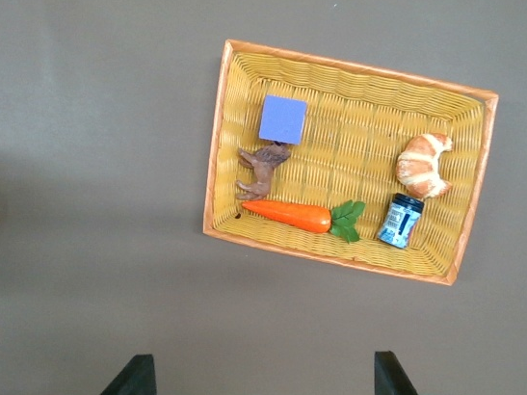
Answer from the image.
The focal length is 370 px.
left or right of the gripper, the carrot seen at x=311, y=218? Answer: Right.
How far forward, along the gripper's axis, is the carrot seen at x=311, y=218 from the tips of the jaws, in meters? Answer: It's 0.421m.
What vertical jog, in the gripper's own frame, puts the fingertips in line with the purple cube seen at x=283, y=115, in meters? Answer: Go 0.167m up.
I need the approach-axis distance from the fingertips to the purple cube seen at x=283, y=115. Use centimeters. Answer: Looks like 38.3cm.
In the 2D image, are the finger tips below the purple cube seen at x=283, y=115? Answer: Yes.
